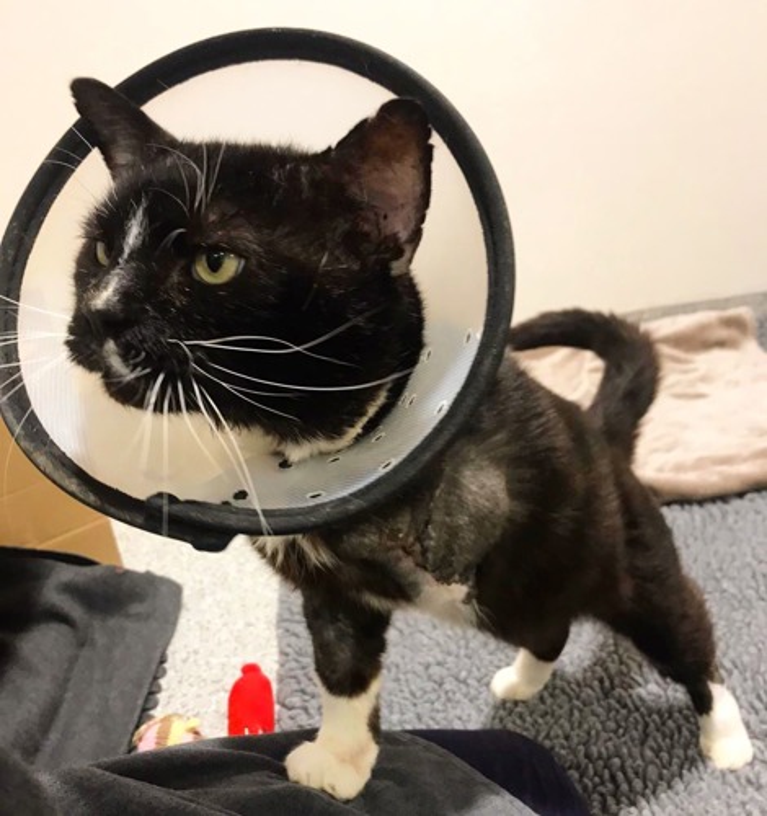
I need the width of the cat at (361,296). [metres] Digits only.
0.177
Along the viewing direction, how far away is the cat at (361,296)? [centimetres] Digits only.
59.2
